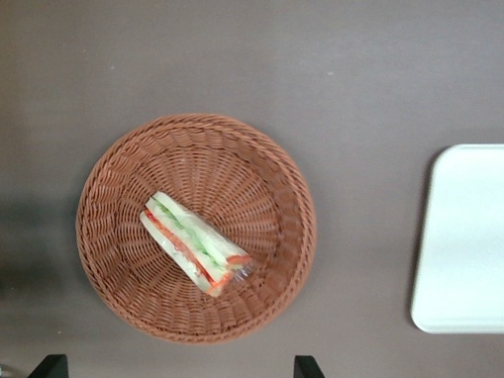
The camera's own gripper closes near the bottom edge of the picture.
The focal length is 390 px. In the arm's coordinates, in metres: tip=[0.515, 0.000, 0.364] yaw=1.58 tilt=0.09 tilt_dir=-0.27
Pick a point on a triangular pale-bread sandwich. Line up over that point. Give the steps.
Triangular pale-bread sandwich: at (192, 243)
Going straight down, the gripper lands at: (207, 212)
Offset right in the image: about -0.015 m
Offset up in the image: about -0.022 m
Image right, in the arm's axes = (cos(yaw), sin(yaw)) = (cos(1.58), sin(1.58)) = (-0.009, 1.000)
Image up, in the arm's axes = (-sin(yaw), cos(yaw)) = (-1.000, -0.009)
Move = offset right * image right + offset up * image up = -0.015 * (-0.009, 1.000) + (-0.022) * (-1.000, -0.009) = (0.022, -0.015) m
New position = tip + move = (0.515, 0.000) + (0.022, -0.015) = (0.537, -0.015) m
Length of the move = sqrt(0.022^2 + (-0.015)^2) = 0.027 m
Lined up already (within 0.02 m)? 0.027 >= 0.02, so no
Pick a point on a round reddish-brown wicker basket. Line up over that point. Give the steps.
Round reddish-brown wicker basket: at (279, 207)
Going straight down, the gripper lands at: (207, 212)
Offset right in the image: about 0.093 m
Offset up in the image: about 0.005 m
Image right, in the arm's axes = (cos(yaw), sin(yaw)) = (cos(1.58), sin(1.58)) = (-0.009, 1.000)
Image up, in the arm's axes = (-sin(yaw), cos(yaw)) = (-1.000, -0.009)
Move = offset right * image right + offset up * image up = 0.093 * (-0.009, 1.000) + 0.005 * (-1.000, -0.009) = (-0.006, 0.093) m
New position = tip + move = (0.515, 0.000) + (-0.006, 0.093) = (0.509, 0.093) m
Length of the move = sqrt((-0.006)^2 + 0.093^2) = 0.093 m
Lined up already (within 0.02 m)? 0.093 >= 0.02, so no
